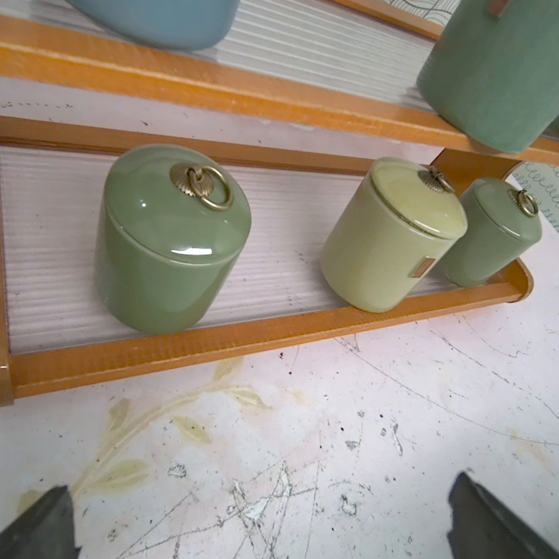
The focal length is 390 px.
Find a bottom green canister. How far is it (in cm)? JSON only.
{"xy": [502, 211], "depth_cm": 33.8}
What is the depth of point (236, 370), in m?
0.267
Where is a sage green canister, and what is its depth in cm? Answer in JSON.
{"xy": [174, 218], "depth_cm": 17.9}
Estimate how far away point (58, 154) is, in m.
0.284
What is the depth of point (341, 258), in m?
0.300
